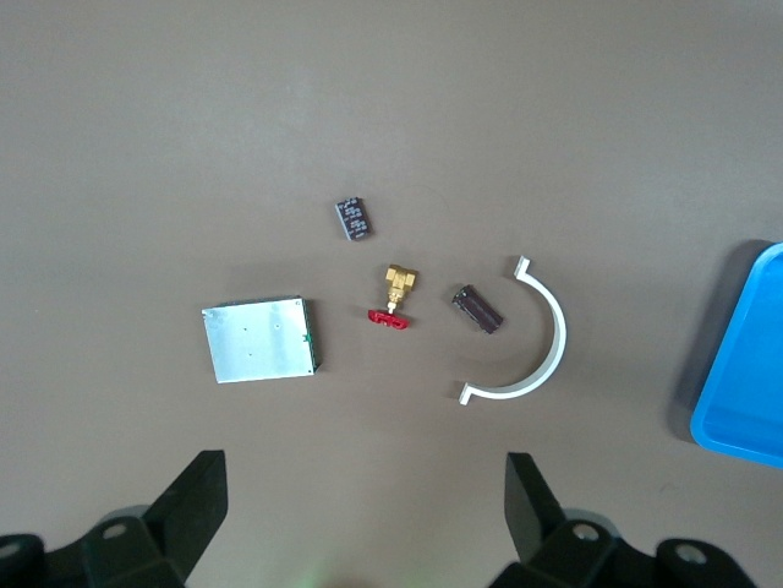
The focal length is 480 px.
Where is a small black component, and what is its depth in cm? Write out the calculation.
Location: (469, 300)
Edges: (459, 290), (497, 329)
Size in pixels = sqrt((497 - 459)^2 + (329 - 290)^2) = 54 px
Actual size ≈ 6.5 cm
Distance from the camera = focal length * actual size / size in pixels = 480 * 6.5 / 54 = 57.8 cm
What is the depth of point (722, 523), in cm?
63.0
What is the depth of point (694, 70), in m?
0.524
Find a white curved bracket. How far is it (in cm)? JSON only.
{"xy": [540, 376], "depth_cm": 58.6}
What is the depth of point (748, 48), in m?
0.516
